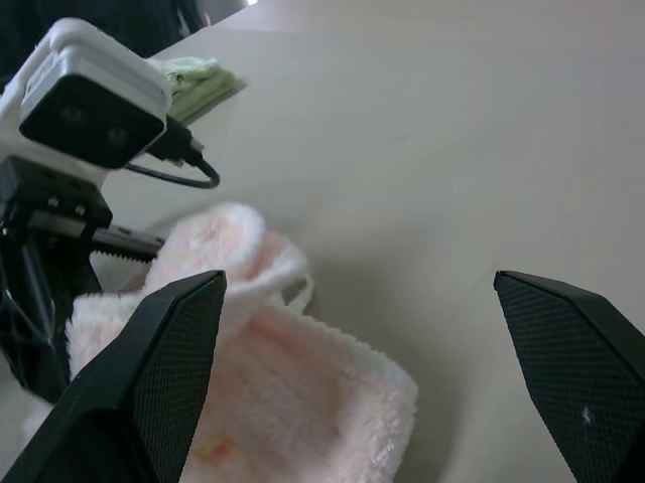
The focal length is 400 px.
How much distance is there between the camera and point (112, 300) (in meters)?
0.127

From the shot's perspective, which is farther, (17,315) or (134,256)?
(134,256)

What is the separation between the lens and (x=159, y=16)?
0.865 metres

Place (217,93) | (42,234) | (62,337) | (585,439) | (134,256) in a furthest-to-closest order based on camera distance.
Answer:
(217,93) → (134,256) → (42,234) → (62,337) → (585,439)

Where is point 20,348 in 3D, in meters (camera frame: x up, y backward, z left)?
(-0.036, -0.131, 0.099)

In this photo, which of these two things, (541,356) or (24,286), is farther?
(24,286)

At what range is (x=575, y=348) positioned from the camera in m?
0.071

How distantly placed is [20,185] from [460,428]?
0.640ft

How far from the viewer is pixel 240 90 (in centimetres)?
48.2

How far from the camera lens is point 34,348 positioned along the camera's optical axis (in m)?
0.129

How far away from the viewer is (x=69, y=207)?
0.540ft

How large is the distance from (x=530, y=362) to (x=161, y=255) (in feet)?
0.533

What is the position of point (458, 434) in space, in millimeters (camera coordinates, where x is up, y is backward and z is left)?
(-75, -153, -54)

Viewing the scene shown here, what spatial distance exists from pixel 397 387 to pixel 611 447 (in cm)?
9.3

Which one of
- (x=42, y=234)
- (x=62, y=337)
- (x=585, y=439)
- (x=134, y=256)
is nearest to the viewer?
(x=585, y=439)

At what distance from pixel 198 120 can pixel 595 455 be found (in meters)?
0.460

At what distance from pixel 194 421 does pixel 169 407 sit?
1.2 cm

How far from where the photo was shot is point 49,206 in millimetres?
159

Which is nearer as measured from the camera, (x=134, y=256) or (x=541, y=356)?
(x=541, y=356)

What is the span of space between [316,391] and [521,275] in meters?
0.097

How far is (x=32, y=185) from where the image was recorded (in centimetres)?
15.6

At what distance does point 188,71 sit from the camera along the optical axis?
1.482 ft

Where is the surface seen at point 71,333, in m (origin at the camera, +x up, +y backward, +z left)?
(-0.028, -0.121, 0.076)
